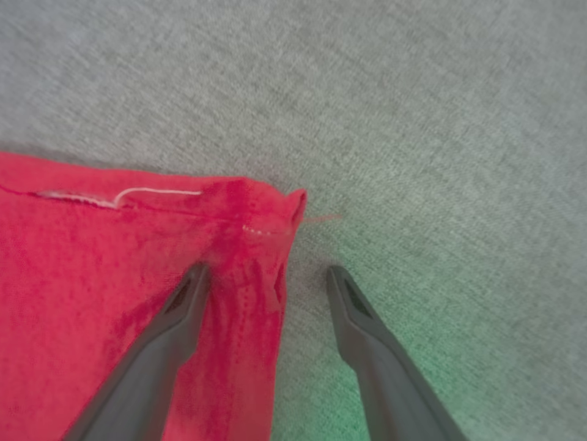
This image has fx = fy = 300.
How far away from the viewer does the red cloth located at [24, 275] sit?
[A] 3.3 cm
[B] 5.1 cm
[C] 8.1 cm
C
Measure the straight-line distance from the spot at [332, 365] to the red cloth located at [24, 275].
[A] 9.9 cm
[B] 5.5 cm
A
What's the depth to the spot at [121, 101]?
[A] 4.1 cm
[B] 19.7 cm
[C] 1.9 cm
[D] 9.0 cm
D
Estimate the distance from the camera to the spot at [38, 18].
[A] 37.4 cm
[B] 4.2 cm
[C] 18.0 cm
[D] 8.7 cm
D
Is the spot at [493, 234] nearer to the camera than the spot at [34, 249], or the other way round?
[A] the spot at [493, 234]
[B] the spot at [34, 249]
B
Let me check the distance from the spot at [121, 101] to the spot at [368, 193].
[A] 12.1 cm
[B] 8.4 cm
B
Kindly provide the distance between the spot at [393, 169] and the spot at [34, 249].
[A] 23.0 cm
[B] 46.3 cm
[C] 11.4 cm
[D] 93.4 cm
C
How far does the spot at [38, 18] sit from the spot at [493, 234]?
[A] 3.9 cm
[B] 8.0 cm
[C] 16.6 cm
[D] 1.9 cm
C
